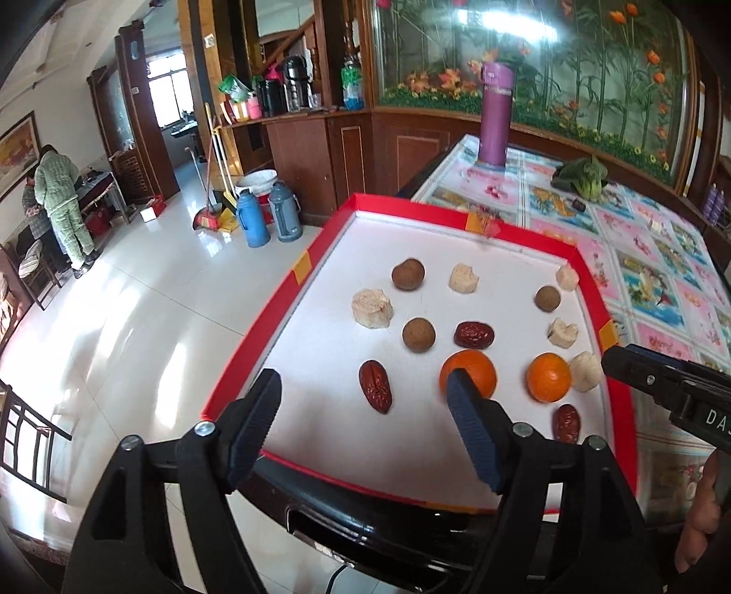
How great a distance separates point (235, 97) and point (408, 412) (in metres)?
1.949

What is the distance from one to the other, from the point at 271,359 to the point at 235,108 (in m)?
1.900

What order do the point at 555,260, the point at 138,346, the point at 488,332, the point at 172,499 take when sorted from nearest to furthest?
the point at 488,332, the point at 555,260, the point at 172,499, the point at 138,346

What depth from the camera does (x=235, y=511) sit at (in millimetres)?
667

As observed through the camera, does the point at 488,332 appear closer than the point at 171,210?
Yes

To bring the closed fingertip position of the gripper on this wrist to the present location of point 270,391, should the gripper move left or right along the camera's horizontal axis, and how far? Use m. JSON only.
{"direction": "left", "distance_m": 0.035}

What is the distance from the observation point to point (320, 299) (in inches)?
8.71

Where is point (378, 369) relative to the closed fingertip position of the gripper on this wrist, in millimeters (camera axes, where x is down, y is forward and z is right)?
(6, 33, 10)

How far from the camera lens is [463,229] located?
0.280m

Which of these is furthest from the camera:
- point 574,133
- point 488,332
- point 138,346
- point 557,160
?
point 138,346

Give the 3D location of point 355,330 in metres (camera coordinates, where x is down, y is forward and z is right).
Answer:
(0.021, 0.200, -0.005)

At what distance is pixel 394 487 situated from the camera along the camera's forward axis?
0.126m

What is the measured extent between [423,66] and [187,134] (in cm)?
370.0

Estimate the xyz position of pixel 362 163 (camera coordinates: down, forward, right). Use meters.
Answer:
(-0.774, 1.445, -0.003)

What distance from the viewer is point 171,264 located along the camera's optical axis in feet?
5.480

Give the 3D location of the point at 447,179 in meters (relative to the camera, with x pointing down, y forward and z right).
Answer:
(-0.193, 0.402, 0.135)

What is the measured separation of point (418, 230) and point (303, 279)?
0.465 ft

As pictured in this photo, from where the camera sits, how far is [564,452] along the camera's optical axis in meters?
0.061

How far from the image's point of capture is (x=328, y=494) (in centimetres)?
13.2

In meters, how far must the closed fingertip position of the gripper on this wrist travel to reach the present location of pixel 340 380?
0.046

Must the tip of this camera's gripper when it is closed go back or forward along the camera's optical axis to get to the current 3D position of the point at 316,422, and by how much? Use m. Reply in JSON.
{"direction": "forward", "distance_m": 0.023}

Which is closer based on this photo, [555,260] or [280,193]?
[555,260]

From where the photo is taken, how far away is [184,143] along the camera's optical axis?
326.8 centimetres

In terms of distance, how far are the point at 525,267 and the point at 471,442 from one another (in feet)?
0.756

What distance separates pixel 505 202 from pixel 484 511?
406mm

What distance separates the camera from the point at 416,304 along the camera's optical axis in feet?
0.708

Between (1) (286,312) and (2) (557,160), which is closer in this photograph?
(1) (286,312)
